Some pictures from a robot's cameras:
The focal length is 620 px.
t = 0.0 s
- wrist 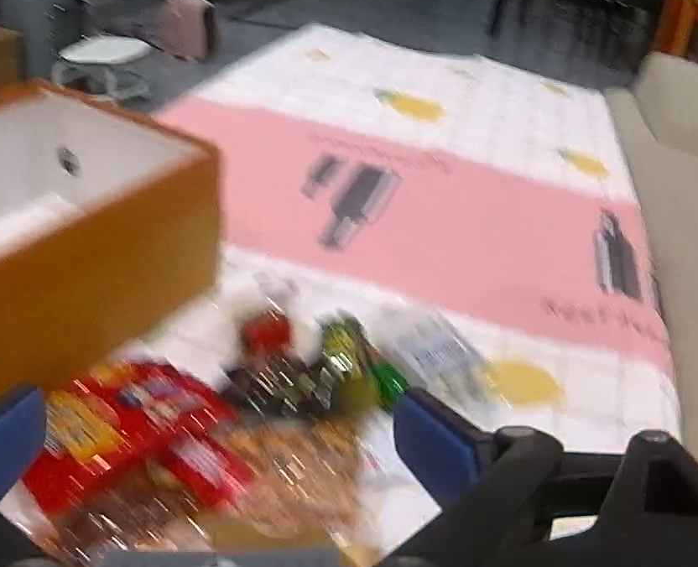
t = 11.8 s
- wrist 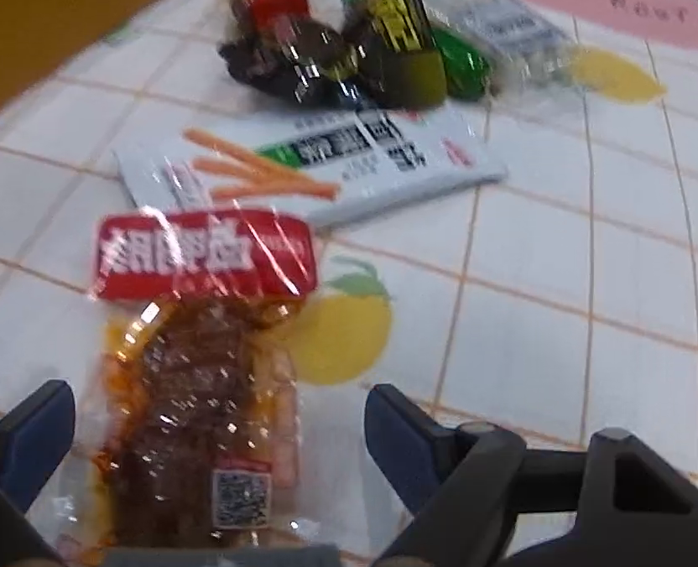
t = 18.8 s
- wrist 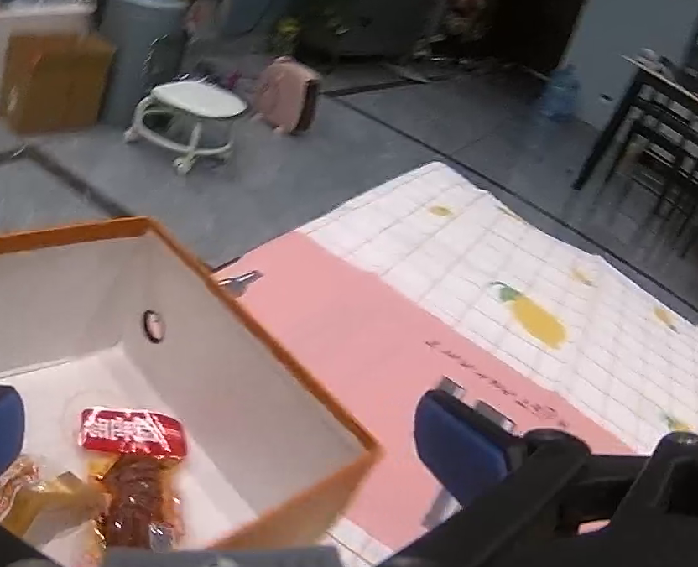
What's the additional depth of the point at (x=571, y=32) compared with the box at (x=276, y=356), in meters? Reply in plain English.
4.201 m, approximately.

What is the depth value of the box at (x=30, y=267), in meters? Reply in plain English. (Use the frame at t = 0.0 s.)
Its depth is about 0.291 m.

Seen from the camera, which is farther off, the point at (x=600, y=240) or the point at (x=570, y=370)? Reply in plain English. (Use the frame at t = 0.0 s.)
The more distant is the point at (x=600, y=240).

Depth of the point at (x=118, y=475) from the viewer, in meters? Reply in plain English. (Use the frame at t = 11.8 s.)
The depth is 0.123 m.

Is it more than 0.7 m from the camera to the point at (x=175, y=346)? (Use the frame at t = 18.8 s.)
no

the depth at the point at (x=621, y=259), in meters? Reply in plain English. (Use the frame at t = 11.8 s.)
Estimated at 0.225 m.

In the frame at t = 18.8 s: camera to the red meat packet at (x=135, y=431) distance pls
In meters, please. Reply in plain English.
0.357 m.

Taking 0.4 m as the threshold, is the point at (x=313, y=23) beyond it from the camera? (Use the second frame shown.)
no

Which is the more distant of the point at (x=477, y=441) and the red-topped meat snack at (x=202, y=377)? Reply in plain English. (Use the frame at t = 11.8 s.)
I'd go with the red-topped meat snack at (x=202, y=377).

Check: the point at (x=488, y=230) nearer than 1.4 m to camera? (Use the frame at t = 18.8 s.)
yes

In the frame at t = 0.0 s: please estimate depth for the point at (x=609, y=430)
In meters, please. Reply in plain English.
Approximately 0.398 m.

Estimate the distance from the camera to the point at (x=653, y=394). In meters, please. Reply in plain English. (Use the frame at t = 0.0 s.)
Somewhere near 0.428 m.

